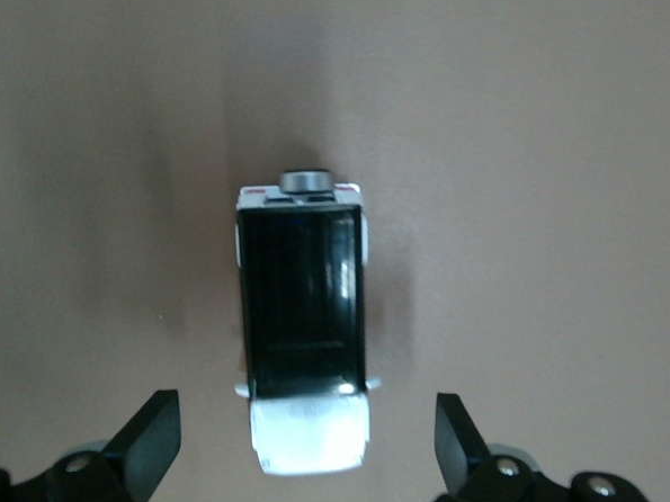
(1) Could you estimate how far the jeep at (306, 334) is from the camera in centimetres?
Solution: Close to 15.8cm.
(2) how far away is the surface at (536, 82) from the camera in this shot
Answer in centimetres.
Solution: It's 19.6cm away.
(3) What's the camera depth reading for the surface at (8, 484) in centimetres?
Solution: Maybe 10.8cm.
